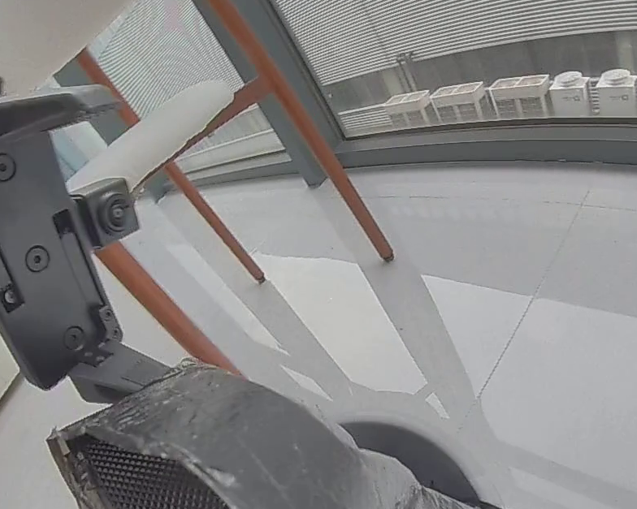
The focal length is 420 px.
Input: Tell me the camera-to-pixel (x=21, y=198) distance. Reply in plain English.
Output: From the viewpoint of this photo, pixel (x=21, y=198) is 15.5 centimeters away.
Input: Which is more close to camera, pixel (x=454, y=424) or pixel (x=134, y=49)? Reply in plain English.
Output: Weighing pixel (x=454, y=424) against pixel (x=134, y=49) for camera distance, the nearer is pixel (x=454, y=424).
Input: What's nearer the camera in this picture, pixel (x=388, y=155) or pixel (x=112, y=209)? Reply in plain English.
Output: Of pixel (x=388, y=155) and pixel (x=112, y=209), the lower depth value goes to pixel (x=112, y=209).
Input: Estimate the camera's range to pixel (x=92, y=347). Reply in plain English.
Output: Seen from the camera, pixel (x=92, y=347) lies at a depth of 17.6 centimeters.
